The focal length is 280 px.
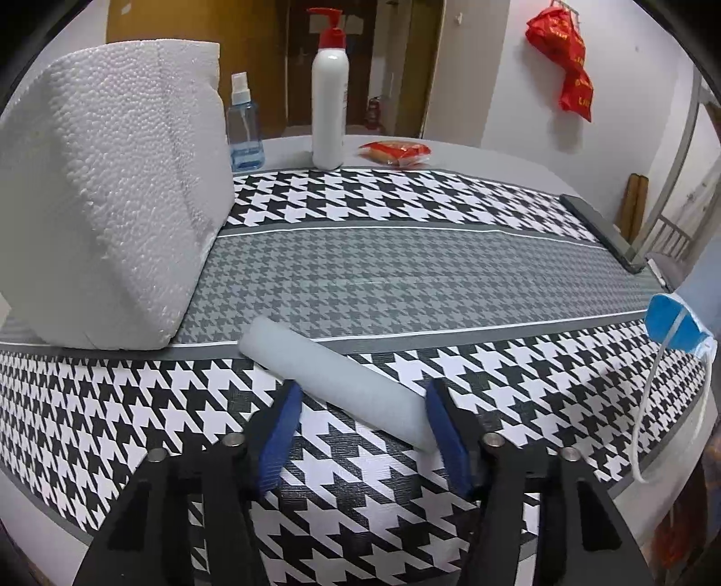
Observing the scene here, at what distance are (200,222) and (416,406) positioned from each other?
0.176m

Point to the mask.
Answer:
(672, 325)

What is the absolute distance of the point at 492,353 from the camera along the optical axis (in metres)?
0.148

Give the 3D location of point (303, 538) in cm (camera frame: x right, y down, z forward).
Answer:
(-2.4, 9.2, 8.5)

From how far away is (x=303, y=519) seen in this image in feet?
0.295

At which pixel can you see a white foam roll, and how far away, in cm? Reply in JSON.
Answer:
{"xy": [334, 379], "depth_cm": 12.4}

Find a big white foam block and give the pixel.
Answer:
[113,203]

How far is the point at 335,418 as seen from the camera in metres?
0.121

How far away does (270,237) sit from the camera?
20.1 centimetres

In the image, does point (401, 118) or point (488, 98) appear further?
point (401, 118)

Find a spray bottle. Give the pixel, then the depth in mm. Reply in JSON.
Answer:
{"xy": [244, 131], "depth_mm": 255}

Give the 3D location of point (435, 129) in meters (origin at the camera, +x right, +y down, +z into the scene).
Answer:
(0.486, -1.237, 1.517)

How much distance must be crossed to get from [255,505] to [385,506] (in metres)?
0.055

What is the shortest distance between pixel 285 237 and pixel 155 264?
0.355 feet

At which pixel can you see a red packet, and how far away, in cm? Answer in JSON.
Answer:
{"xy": [397, 151], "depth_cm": 29.2}

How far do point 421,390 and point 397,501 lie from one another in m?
0.056

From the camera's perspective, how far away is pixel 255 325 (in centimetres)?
13.5

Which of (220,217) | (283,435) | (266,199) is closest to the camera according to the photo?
(283,435)

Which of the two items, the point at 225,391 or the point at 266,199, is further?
the point at 266,199

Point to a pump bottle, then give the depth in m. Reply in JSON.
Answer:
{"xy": [330, 108], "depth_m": 0.227}

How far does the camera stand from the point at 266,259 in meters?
0.185

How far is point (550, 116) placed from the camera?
2.901 ft

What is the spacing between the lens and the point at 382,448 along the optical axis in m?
0.113
